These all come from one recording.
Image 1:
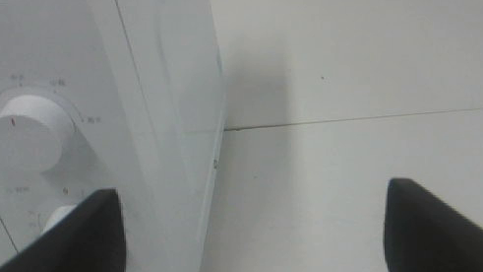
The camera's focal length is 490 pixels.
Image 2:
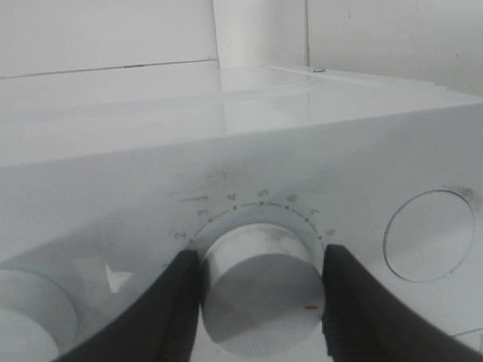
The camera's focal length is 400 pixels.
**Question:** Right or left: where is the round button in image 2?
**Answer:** right

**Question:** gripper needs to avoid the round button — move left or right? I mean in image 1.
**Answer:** right

